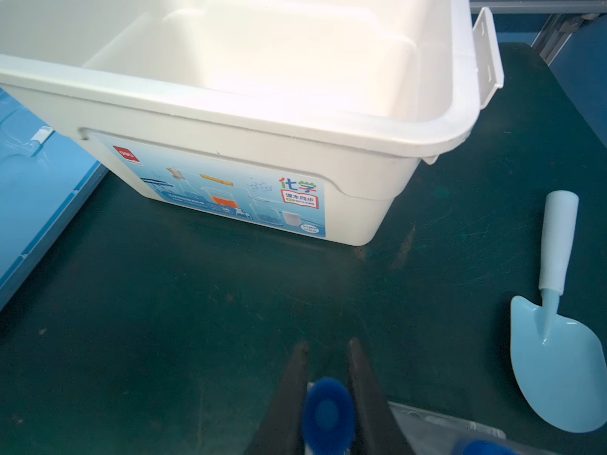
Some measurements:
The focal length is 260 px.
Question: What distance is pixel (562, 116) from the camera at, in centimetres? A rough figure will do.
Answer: 33 cm from the camera.

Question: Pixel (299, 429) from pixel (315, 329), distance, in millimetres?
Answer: About 172 mm.

